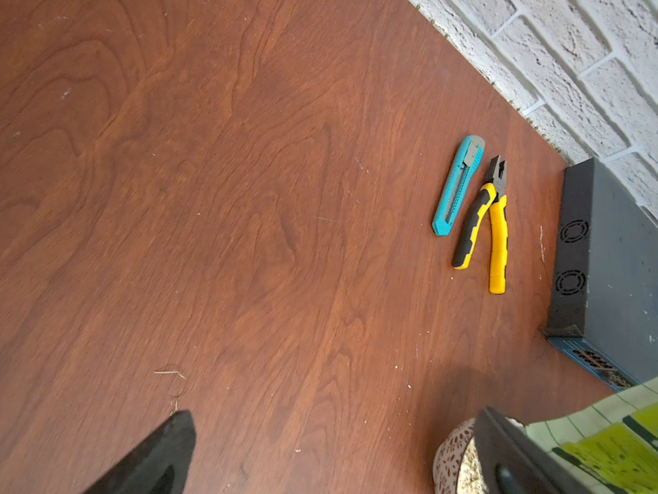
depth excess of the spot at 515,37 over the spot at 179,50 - 6.4 inches
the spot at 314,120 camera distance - 11.7 inches
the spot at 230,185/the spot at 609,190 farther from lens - the spot at 609,190
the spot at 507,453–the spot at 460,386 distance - 10.5 inches
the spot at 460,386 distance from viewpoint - 12.1 inches
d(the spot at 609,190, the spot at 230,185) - 22.3 inches
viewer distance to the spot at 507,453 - 2.9 inches
